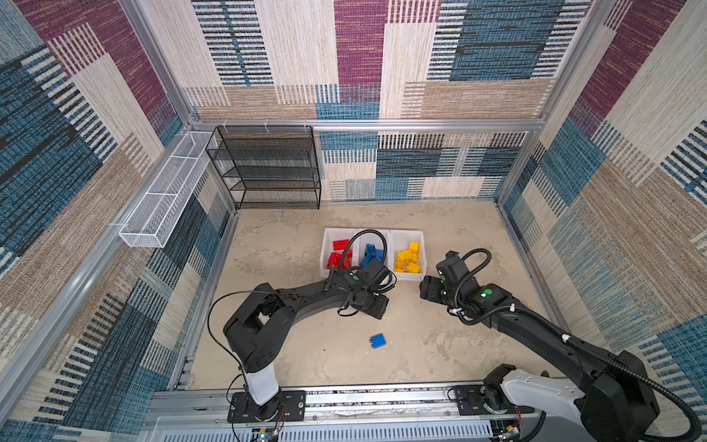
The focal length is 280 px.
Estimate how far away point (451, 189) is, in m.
1.231
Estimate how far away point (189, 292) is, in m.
0.941
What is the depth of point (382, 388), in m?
0.784
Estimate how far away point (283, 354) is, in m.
0.837
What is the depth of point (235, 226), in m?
1.172
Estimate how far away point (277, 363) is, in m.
0.820
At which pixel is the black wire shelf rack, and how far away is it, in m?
(263, 167), 1.118 m
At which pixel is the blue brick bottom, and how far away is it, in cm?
(377, 341), 85.2 cm
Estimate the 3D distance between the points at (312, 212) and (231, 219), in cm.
37.0
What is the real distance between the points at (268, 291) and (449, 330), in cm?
61.9
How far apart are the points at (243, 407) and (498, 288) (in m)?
0.713
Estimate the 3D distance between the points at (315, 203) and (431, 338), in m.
0.620
